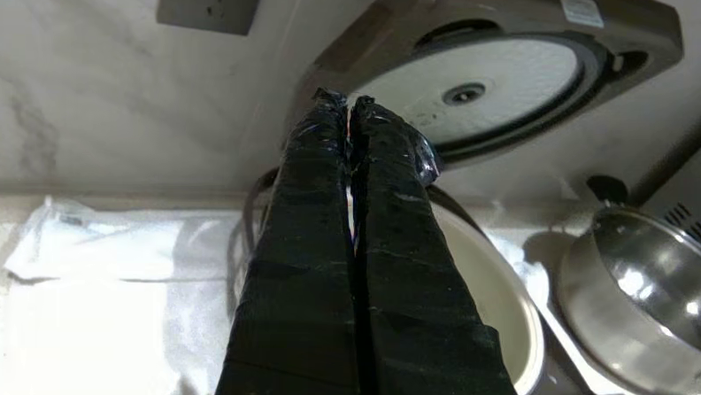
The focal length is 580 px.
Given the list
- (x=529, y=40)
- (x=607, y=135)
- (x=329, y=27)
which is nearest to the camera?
(x=529, y=40)

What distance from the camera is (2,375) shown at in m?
0.483

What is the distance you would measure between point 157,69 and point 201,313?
0.831 feet

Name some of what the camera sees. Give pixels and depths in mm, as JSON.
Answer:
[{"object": "lid", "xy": [499, 58], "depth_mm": 430}]

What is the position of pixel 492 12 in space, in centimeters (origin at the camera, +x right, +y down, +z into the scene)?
(8.3, -11.0, 35.1)

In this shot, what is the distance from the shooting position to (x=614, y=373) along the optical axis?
0.807 m

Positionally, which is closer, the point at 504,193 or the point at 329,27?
the point at 329,27

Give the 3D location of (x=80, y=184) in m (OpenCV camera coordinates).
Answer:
(-0.299, -0.013, 0.612)

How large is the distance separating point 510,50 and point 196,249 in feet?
1.306

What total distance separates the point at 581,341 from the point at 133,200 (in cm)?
60.9

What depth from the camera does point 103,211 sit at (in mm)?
615

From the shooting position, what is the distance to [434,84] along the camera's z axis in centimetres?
45.1

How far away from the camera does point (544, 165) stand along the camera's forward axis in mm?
894

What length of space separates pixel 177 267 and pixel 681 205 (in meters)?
0.793

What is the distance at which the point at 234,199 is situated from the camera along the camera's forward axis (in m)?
0.711

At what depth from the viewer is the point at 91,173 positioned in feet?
1.992

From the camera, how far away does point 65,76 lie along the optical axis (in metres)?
0.514

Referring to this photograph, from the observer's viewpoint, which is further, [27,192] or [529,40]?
[27,192]
